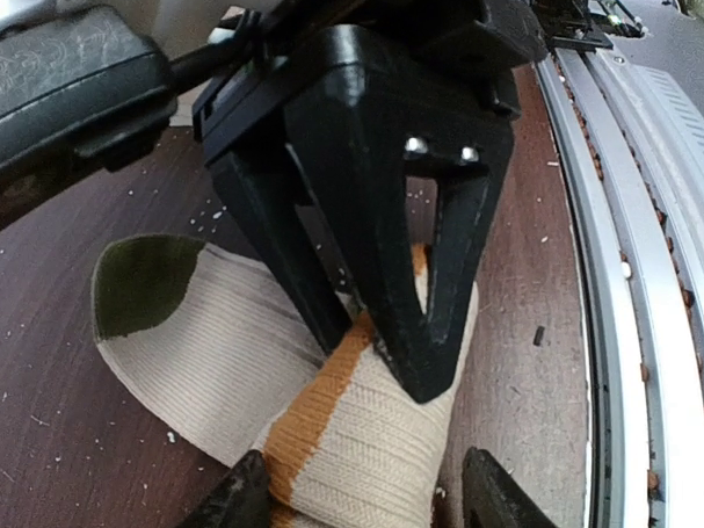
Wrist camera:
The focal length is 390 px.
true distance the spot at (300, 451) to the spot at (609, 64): 357mm
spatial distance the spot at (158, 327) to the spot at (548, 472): 165mm
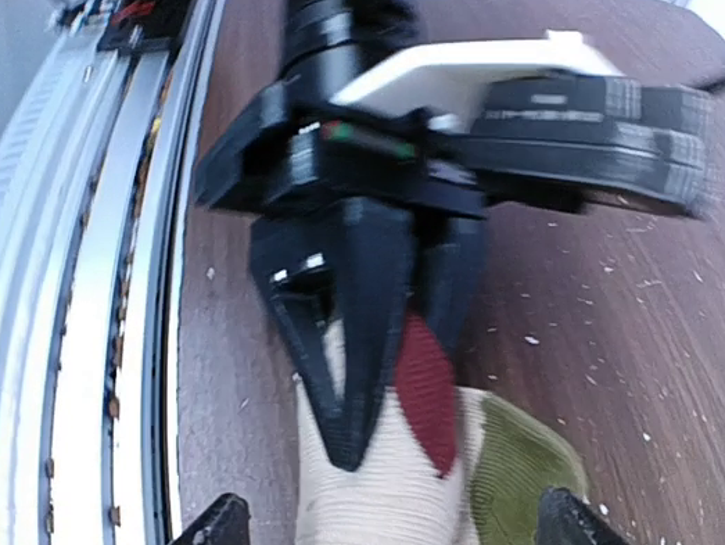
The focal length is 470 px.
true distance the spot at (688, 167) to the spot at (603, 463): 149mm
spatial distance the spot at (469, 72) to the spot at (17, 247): 229mm
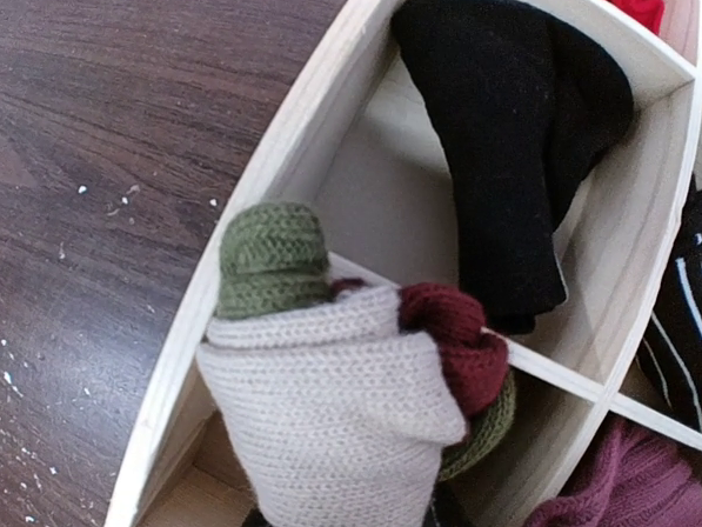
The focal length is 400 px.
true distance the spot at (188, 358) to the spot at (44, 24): 183mm
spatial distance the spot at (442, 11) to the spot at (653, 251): 74mm
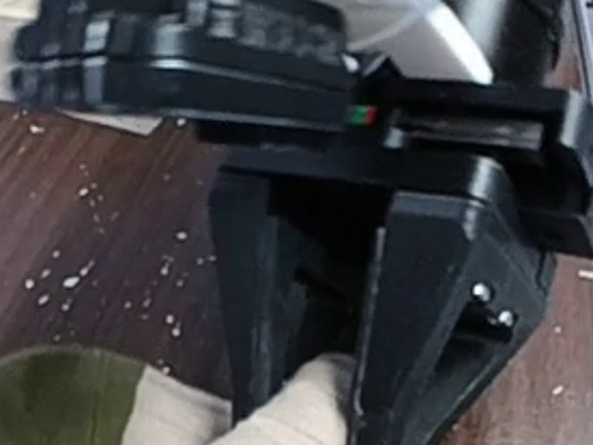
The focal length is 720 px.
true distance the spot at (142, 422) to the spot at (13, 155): 162mm
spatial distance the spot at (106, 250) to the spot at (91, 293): 21mm
